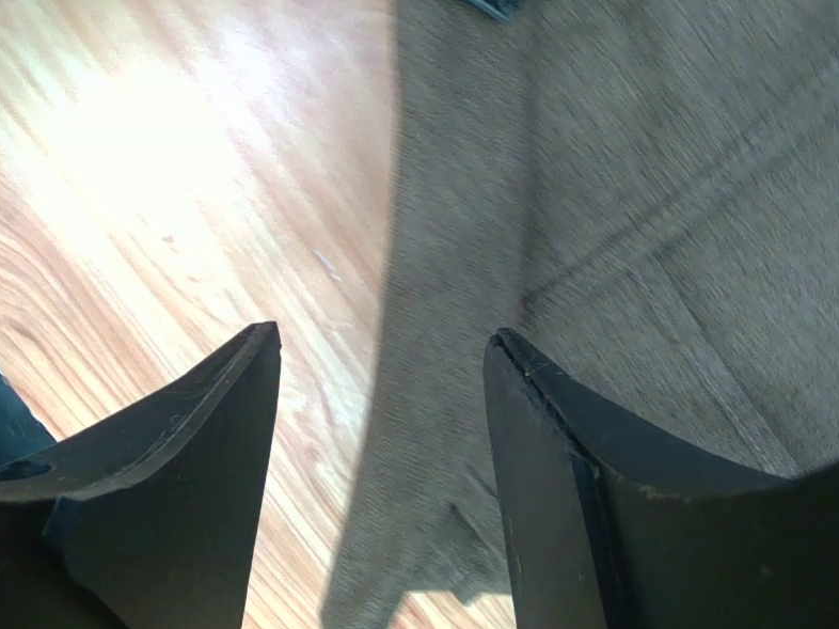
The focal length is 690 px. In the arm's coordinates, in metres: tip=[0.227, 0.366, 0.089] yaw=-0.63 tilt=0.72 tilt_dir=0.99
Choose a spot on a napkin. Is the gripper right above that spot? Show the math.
Napkin: pixel (812, 202)
Spot straight below the gripper: (392, 279)
Error right in the picture ≈ 0.128 m
Error up in the picture ≈ 0.024 m
Picture right, in the arm's axes = (cos(yaw), sin(yaw)) = (cos(-0.63), sin(-0.63)) = (0.808, -0.589)
Picture up, in the arm's axes = (-sin(yaw), cos(yaw)) = (0.589, 0.808)
Move = error right × picture right + error up × picture up = 0.128 × (0.808, -0.589) + 0.024 × (0.589, 0.808) = (0.118, -0.056) m
Goal = tip + move = (0.227, 0.366) + (0.118, -0.056) = (0.345, 0.310) m
Distance to move = √(0.118² + (-0.056)²) = 0.131 m
Lined up (within 0.02 m)? 0.131 ≥ 0.02, so no
